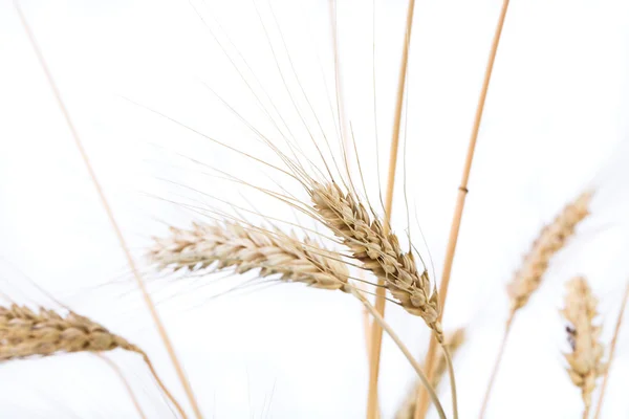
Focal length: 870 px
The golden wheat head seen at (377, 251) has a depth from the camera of thirty-three centimetres.
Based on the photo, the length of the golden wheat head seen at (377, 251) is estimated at eight centimetres.
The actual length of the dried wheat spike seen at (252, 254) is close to eight centimetres.
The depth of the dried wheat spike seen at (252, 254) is thirty-five centimetres.
